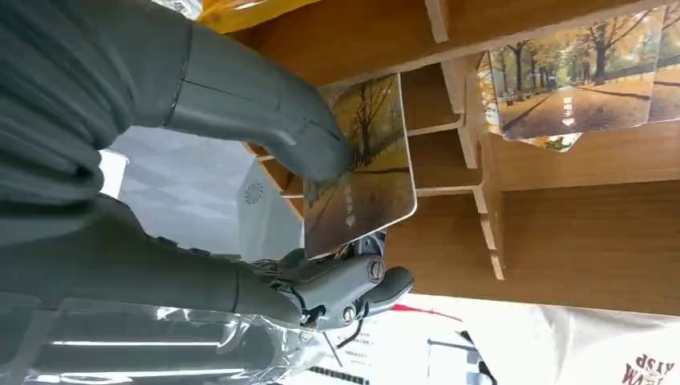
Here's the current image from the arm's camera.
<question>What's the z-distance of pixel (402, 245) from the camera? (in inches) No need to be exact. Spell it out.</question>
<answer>nine inches</answer>
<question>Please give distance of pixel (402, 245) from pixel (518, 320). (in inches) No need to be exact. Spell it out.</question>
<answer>twenty inches</answer>
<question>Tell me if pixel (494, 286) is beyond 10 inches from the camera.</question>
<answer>no</answer>
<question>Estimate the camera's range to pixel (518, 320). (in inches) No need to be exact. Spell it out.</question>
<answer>twenty-five inches</answer>
